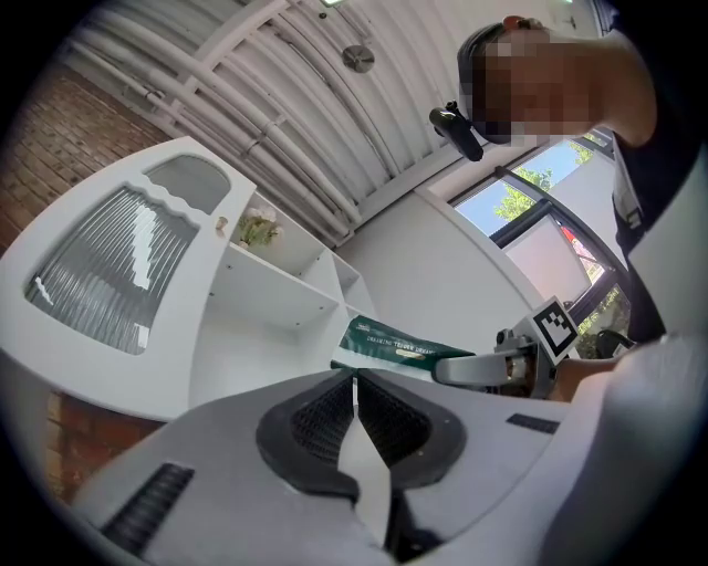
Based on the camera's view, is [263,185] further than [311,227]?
No

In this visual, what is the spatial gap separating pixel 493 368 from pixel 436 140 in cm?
217.2

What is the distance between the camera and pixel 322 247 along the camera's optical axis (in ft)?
2.589

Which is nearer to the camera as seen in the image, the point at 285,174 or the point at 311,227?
the point at 285,174

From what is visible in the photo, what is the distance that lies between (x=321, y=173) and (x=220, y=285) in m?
1.076

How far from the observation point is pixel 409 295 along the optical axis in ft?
3.758

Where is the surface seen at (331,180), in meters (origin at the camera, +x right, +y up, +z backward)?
(-0.238, 1.019, -1.519)

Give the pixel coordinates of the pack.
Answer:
(399, 347)

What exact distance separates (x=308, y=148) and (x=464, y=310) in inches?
69.65

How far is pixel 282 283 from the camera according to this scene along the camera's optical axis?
17.48 inches

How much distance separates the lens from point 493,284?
2.804 feet

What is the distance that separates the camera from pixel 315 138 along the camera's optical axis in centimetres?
117.8

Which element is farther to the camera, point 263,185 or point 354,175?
point 354,175

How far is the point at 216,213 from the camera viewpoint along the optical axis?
295 millimetres

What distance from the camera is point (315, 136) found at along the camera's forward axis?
116.0cm

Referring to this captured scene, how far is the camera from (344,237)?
1.553 meters

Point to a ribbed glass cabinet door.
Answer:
[104, 265]

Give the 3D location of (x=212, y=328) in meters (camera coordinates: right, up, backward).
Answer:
(-0.408, -0.135, -0.386)

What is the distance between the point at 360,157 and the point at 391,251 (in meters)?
0.986
